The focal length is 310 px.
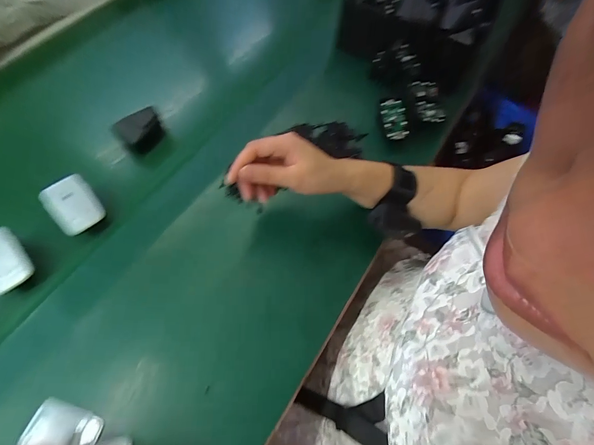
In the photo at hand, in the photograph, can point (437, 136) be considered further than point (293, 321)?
Yes

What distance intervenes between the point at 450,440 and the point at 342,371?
0.762 ft

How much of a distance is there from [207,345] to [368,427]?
0.732 feet

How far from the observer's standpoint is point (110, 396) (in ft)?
1.208

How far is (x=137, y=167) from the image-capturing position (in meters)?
0.447

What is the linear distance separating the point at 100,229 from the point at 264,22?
0.982 meters

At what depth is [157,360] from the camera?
0.400 meters

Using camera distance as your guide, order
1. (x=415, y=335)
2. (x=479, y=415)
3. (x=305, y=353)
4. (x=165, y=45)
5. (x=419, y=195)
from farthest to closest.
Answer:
(x=165, y=45), (x=305, y=353), (x=419, y=195), (x=415, y=335), (x=479, y=415)

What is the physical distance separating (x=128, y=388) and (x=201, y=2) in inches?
31.30

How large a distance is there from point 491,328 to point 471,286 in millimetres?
63

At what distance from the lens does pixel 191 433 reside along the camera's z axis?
1.239ft

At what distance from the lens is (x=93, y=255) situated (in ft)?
1.301

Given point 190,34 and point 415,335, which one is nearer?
point 415,335

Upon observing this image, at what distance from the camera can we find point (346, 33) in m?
0.520

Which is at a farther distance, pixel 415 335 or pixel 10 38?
pixel 10 38

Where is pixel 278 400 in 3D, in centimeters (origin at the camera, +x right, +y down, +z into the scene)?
(-2.5, 23.5, 40.9)

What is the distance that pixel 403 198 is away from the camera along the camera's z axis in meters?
0.380

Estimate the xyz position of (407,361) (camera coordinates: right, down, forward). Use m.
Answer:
(0.086, 0.108, 0.241)

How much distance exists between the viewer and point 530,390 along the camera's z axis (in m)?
0.165

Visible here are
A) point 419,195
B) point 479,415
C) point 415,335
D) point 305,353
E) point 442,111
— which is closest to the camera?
point 479,415

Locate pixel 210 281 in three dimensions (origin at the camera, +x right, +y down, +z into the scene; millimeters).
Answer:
(-118, 80, 426)

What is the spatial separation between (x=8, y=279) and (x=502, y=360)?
477 millimetres

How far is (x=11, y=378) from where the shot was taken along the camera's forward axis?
1.090 feet
